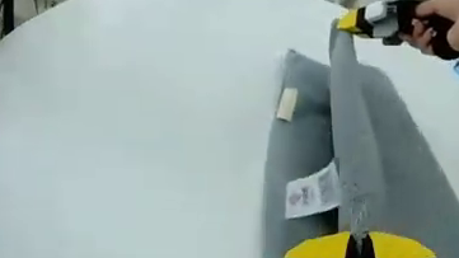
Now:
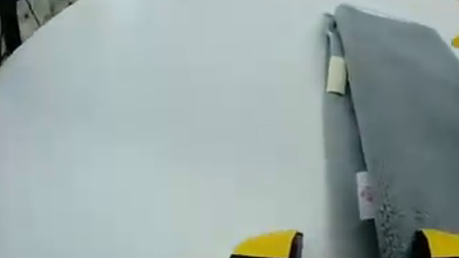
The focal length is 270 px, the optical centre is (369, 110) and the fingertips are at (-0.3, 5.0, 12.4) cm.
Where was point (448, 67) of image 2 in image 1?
[391, 106]
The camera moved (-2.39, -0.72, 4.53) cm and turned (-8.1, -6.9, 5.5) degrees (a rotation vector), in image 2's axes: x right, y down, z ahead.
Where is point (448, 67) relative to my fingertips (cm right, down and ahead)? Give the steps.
Same point in image 1: (391, 106)
Lens distortion: too large to triangulate
Estimated depth ≈ 28.6 cm
Right of the camera ≈ 8.6 cm
Down from the camera ≈ -4.7 cm
From the fingertips = (right, down, depth) − fingertips = (8.6, -4.7, 28.6) − (-0.3, 5.0, 12.4) = (8.9, -9.7, 16.2) cm
Would the fingertips close on that exact spot? no
